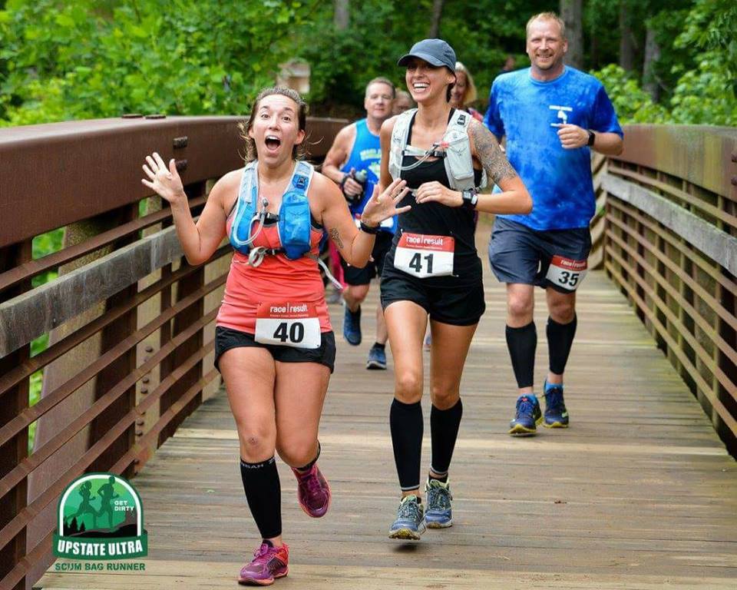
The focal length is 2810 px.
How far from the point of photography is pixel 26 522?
346 inches

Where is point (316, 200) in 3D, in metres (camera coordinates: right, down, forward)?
(-0.18, -0.33, 9.95)

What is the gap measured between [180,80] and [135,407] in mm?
9009

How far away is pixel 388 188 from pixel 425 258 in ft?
3.36

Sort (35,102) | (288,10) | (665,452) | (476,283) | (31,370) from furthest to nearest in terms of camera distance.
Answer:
1. (35,102)
2. (288,10)
3. (665,452)
4. (476,283)
5. (31,370)

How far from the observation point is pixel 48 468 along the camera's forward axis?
37.1ft

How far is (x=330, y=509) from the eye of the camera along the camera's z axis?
11805 mm

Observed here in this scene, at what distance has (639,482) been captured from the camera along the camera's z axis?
42.2 ft

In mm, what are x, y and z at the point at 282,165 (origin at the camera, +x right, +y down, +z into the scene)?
(-308, -461, 10008)

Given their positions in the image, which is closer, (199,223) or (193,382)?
(199,223)

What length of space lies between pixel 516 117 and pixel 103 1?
370 inches

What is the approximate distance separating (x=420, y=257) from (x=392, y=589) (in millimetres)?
1709

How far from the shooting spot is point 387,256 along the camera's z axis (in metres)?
11.3

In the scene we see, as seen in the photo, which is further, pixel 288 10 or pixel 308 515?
pixel 288 10

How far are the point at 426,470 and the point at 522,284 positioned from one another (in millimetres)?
1910

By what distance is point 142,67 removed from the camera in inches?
824

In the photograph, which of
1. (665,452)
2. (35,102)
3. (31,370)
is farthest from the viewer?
(35,102)

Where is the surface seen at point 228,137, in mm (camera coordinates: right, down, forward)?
(-781, -880, 15664)

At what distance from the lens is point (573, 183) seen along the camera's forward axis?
14.9 meters

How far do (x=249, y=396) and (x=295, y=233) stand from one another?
606 mm

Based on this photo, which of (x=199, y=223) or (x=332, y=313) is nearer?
(x=199, y=223)

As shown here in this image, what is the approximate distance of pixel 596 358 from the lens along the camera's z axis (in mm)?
19687

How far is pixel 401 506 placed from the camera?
10.7m
